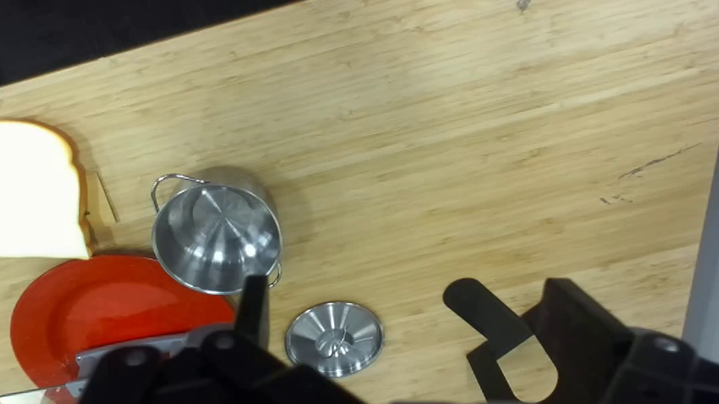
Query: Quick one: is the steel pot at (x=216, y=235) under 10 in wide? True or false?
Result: true
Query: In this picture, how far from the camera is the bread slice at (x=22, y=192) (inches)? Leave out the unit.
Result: 18.6
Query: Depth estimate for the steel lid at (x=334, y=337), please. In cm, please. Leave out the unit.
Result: 61.4
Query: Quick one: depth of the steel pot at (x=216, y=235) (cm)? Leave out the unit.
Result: 52.8
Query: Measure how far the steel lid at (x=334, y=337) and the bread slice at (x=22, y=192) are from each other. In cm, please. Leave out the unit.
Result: 37.1
